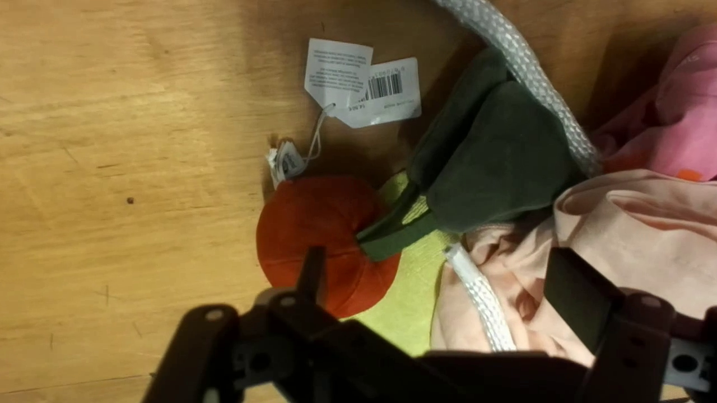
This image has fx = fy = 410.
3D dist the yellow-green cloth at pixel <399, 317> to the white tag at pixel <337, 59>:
17.1 cm.
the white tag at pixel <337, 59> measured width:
3.2 cm.
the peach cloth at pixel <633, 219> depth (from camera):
16.7 cm.
